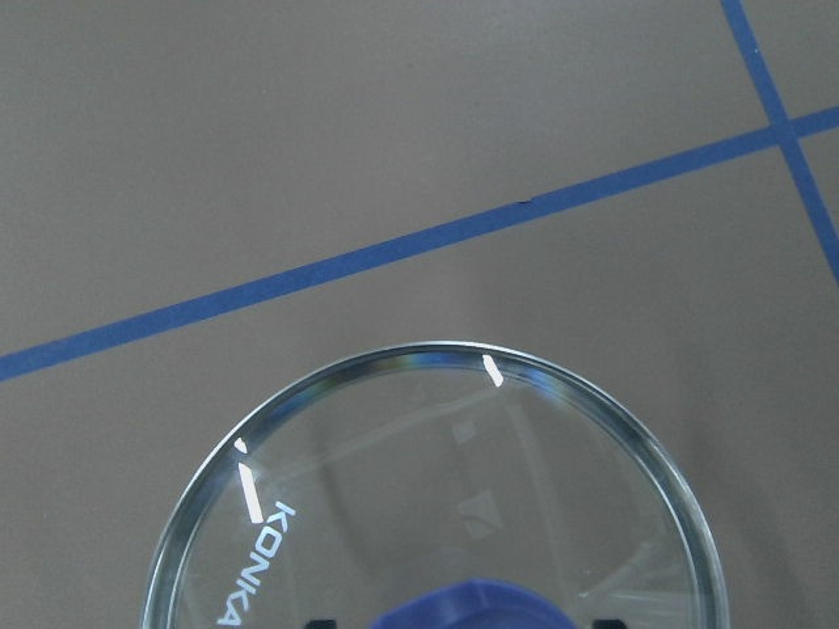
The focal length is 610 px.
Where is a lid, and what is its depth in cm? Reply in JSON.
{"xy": [429, 485], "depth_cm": 24.6}
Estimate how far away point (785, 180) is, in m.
0.29
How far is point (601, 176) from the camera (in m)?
0.28
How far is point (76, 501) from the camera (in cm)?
25.0
